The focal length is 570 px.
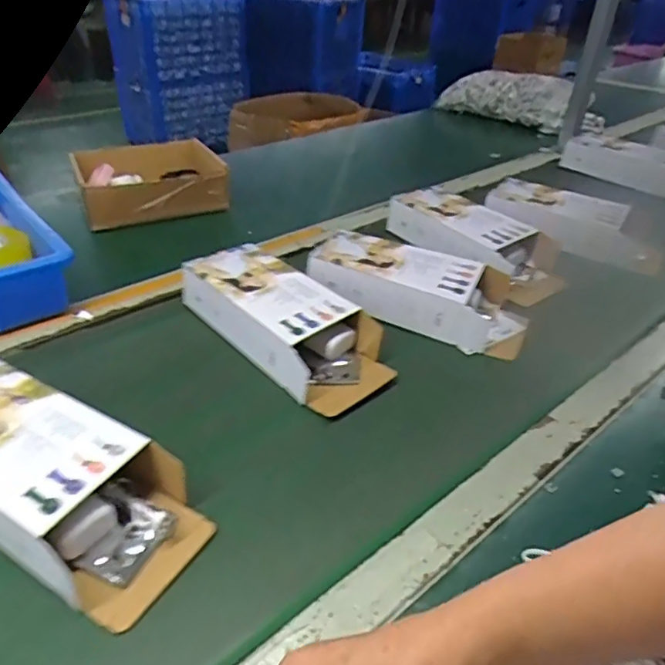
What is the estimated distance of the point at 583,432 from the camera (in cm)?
52.7

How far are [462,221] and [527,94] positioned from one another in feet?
2.398

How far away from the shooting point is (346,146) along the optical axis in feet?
5.306

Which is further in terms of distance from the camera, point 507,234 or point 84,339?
point 507,234

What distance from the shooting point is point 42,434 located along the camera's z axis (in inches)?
17.09

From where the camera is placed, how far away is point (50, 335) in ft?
2.008

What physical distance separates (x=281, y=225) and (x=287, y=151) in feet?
0.958

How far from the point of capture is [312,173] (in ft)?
5.793

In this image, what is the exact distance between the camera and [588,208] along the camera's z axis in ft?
2.771

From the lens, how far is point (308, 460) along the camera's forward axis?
1.906 ft

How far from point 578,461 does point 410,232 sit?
1.374 feet

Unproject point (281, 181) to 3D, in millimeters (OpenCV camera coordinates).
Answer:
(-163, -486, 1842)

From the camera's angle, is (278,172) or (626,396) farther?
(278,172)

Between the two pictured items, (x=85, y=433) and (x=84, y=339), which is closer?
(x=85, y=433)

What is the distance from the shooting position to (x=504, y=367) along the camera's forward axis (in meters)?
0.616

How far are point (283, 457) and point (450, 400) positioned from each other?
0.588 ft

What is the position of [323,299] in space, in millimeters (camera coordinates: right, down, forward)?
(-9, -34, 598)

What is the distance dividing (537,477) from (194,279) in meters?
0.403

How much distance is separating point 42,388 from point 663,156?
3.512ft

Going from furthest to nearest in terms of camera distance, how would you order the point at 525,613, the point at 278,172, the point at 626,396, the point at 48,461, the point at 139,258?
the point at 278,172, the point at 139,258, the point at 626,396, the point at 48,461, the point at 525,613

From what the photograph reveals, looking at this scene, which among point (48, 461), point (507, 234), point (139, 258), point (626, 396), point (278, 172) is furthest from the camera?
point (278, 172)

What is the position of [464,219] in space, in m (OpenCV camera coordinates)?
(0.178, -0.153, 0.772)

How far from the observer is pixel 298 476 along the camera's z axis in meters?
0.584
